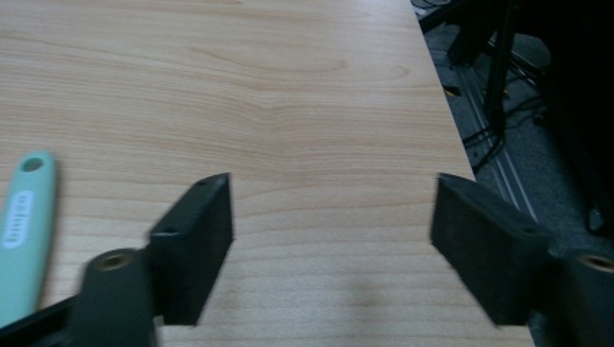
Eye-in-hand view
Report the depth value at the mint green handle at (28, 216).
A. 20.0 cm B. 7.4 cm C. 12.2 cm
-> C. 12.2 cm
